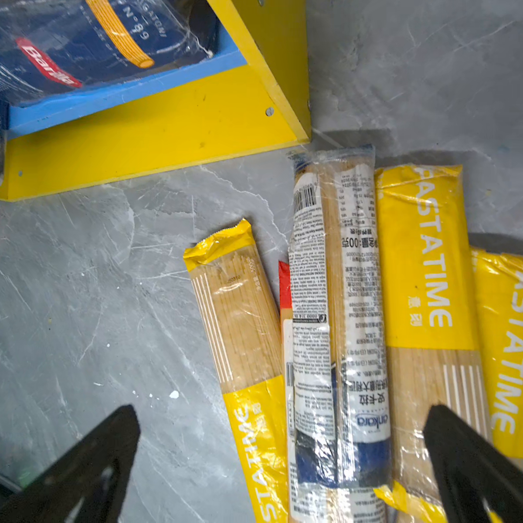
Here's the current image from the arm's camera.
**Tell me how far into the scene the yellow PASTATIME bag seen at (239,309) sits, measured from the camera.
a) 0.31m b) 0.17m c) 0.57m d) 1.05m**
a

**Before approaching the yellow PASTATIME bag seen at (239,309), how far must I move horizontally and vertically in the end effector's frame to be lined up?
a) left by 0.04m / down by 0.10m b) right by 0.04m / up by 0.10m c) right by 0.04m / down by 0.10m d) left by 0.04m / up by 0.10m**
a

